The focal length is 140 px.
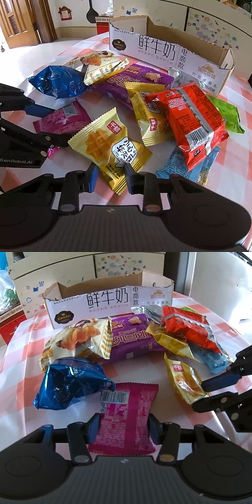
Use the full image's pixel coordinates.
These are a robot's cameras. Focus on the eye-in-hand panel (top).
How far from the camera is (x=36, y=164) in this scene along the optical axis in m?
0.113

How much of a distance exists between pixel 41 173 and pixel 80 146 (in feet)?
0.293

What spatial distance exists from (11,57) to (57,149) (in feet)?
5.499

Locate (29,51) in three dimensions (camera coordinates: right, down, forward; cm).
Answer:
(-94.3, -78.1, 108.2)

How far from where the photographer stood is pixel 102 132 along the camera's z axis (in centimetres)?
14.6

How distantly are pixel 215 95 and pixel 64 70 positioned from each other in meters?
0.275

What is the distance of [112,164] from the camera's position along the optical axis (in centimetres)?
13.9

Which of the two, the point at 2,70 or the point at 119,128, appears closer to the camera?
the point at 119,128

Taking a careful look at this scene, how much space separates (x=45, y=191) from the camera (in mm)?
62

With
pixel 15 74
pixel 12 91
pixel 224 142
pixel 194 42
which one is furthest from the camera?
pixel 15 74

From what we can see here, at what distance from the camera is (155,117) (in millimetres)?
170

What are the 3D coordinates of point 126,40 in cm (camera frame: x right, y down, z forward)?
(0.7, -19.3, 28.8)

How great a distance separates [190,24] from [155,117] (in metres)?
0.388

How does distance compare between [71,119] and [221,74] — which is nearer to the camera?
[71,119]

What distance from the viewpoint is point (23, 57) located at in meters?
1.010

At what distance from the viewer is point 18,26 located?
38.48 inches

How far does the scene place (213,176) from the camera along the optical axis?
0.163 meters

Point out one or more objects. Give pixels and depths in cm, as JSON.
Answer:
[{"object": "yellow waffle packet", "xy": [111, 147], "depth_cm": 14.1}]
